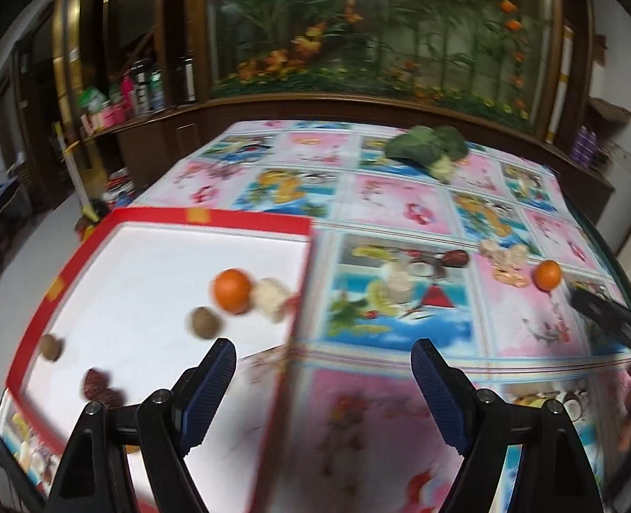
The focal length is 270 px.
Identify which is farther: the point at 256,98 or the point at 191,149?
the point at 191,149

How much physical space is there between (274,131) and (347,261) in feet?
1.299

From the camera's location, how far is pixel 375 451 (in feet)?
0.415

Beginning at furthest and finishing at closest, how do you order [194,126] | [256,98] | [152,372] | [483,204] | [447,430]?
[194,126]
[256,98]
[483,204]
[152,372]
[447,430]

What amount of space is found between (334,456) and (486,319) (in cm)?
16.9

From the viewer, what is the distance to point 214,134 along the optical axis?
1.288m

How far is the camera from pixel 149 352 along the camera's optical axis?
0.545 feet

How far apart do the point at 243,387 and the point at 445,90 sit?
4.576 feet

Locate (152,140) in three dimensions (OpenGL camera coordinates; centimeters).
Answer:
(-90.0, 64.9, -117.4)

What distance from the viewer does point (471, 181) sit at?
394 millimetres

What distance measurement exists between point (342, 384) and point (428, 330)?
0.081m

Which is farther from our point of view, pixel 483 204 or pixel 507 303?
pixel 483 204

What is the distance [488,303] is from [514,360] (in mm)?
62

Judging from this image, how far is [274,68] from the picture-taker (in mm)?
1053

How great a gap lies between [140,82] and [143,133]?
17.64 inches

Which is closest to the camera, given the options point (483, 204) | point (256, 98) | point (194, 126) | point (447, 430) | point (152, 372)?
point (447, 430)

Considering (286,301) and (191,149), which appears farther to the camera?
(191,149)

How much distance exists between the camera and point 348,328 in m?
0.195

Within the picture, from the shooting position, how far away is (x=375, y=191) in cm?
34.7

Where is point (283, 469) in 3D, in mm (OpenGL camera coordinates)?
(-20, -125, -119)

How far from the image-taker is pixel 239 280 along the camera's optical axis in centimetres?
18.5

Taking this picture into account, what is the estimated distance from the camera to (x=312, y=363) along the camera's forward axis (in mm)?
174

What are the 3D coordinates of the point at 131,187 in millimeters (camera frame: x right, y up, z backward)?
(-1212, 466, -1407)
